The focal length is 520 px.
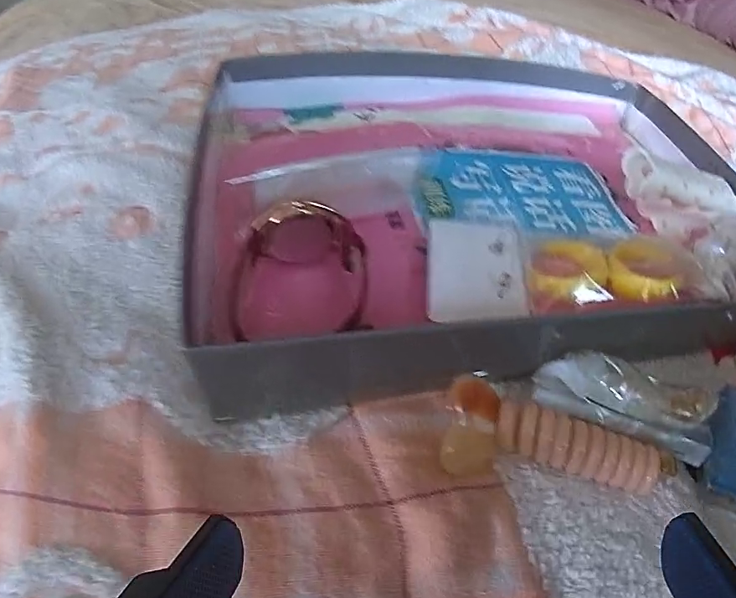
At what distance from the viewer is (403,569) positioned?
0.128m

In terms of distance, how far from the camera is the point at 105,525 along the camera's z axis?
0.130 meters

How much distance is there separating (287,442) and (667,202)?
0.744 ft

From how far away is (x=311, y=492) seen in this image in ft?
0.478

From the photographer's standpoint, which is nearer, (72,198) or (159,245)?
(159,245)

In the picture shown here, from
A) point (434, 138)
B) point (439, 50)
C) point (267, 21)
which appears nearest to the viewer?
point (434, 138)

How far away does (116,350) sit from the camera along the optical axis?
0.591ft

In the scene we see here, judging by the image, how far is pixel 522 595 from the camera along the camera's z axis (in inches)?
4.84

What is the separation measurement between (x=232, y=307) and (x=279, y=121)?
0.553 feet

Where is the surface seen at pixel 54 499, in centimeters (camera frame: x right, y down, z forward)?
(-10.2, 5.7, 13.3)

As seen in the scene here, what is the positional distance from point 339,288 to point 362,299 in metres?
0.016

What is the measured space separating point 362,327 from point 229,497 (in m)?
0.076

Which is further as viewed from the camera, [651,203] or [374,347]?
[651,203]

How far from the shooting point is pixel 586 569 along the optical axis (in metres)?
0.128

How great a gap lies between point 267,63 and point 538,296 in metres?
0.220

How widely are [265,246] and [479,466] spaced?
0.118 meters

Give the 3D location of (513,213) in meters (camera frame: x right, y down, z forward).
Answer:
(0.071, -0.044, 0.249)

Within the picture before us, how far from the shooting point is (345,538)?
13.5 cm

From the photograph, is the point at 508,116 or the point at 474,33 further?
the point at 474,33

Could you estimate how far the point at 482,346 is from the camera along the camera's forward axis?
0.532 feet

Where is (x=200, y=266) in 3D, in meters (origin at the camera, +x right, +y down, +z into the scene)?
(-0.061, -0.013, 0.181)

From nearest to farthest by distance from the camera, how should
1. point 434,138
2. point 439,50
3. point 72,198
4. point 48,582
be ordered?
1. point 48,582
2. point 72,198
3. point 434,138
4. point 439,50

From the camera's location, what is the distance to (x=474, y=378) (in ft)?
0.556
